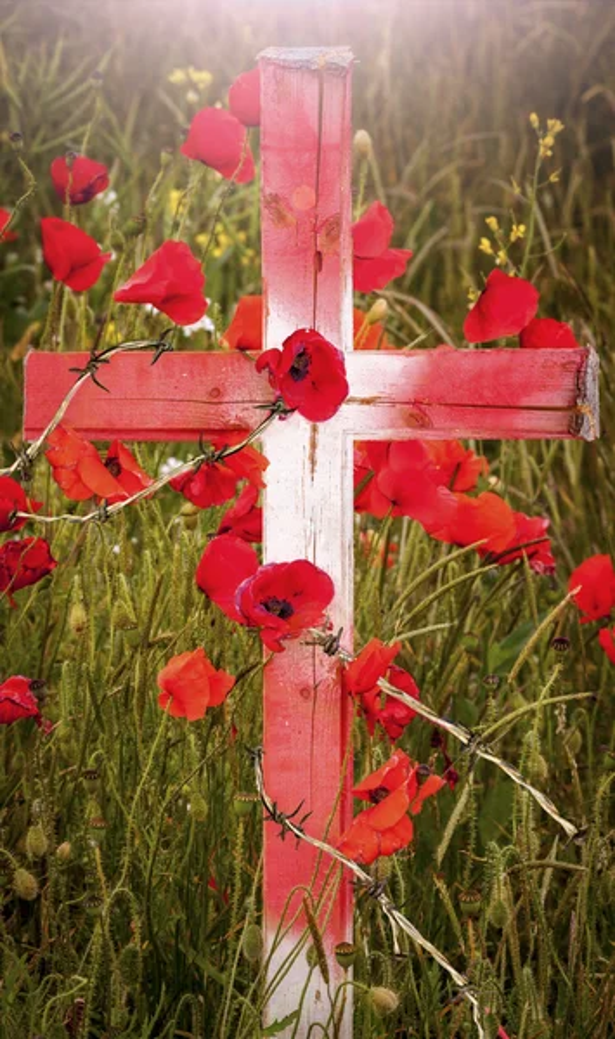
Input: Estimate the camera's range to the vertical cross post.
A: 0.26 m
B: 0.48 m
C: 1.65 m
D: 0.89 m
Output: C
Input: What is the depth value of the weathered wood plank at 368,409?
A: 2.78 m
B: 4.67 m
C: 1.65 m
D: 0.98 m
Output: C
Input: Could you tell me how far apart the vertical cross post at 309,513 and the weathered wood plank at 368,409 really are?
A: 0.19 m
B: 0.09 m
Output: B
Input: how far away is point 550,404 from the camera in this shot
A: 1.63 m
B: 2.60 m
C: 6.60 m
D: 4.14 m
Output: A
Input: For this image, is point 253,388 less than 2 m away from the camera?
A: No
B: Yes
Output: B
Input: From the camera, how far is point 187,679?
A: 1.16 m
B: 1.63 m
Output: B
Input: In this picture, how far from the camera is point 390,440?
A: 1.67 m
B: 3.09 m
Output: A
